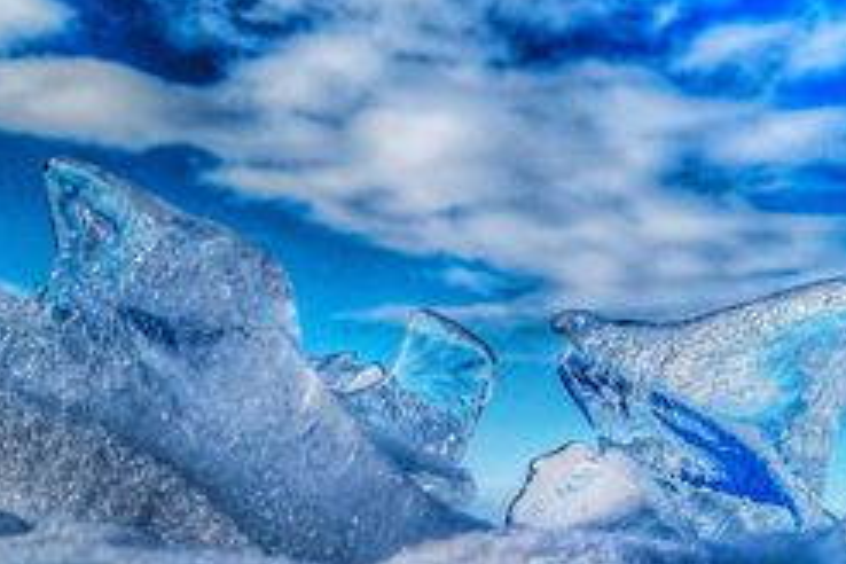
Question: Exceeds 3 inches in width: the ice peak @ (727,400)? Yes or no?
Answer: Yes.

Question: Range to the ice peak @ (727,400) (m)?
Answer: 0.77

